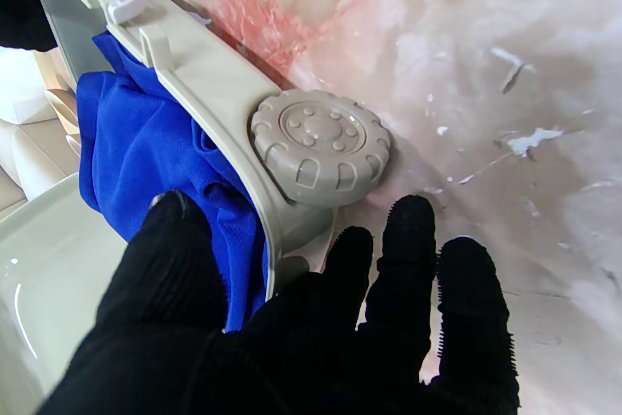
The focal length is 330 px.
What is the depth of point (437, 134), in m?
0.128
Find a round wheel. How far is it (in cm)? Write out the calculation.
Pixel: (321, 139)
Opposite edges: (251, 137), (388, 160)
Apparent size = sqrt((388 - 251)**2 + (160 - 137)**2) = 139 px
Actual size ~ 5.2 cm
Depth = focal length * actual size / apparent size = 330 * 5.2 / 139 = 12.3 cm
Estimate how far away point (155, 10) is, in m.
0.159
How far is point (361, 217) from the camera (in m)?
0.181
